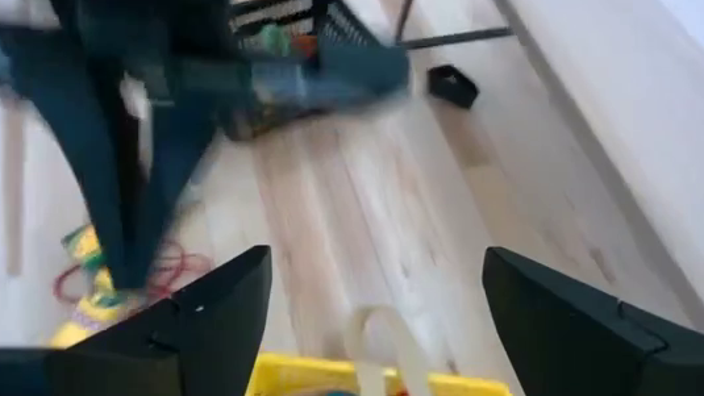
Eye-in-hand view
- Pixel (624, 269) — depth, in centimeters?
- ~36.2 cm
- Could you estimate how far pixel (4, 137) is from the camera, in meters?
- ~0.338 m
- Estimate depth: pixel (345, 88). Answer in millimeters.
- ~137 mm
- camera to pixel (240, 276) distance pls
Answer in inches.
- ~3.3 in
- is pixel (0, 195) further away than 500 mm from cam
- No
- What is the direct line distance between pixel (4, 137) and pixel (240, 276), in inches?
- ~14.6 in
